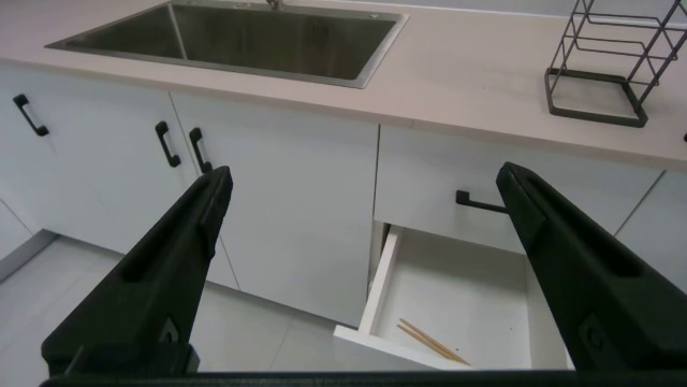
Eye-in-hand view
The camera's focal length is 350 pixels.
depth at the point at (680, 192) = 45.0 centimeters
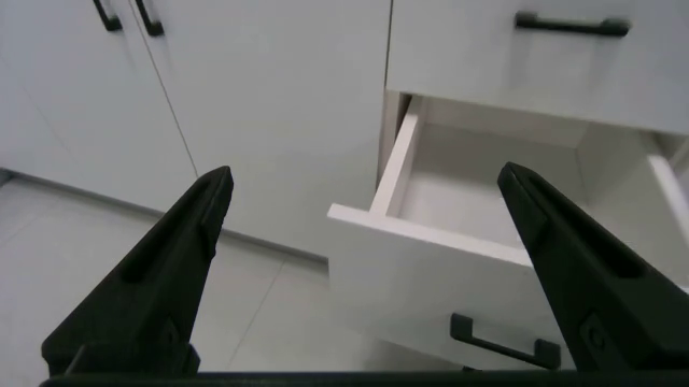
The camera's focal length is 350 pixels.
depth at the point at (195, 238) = 9.6 centimeters
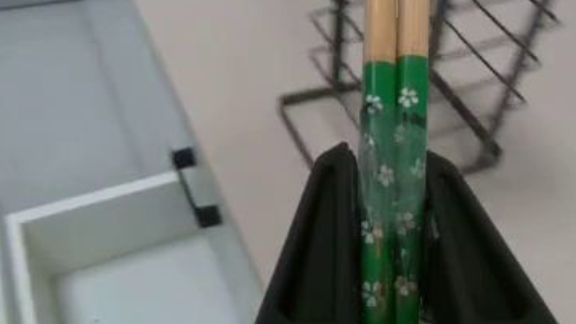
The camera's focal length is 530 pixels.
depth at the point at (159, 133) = 76.3 centimeters
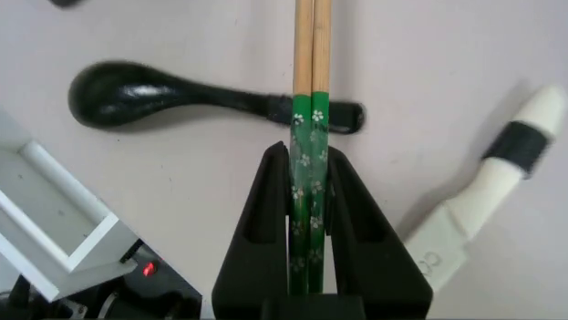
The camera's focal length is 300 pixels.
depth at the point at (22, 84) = 17.3 centimeters
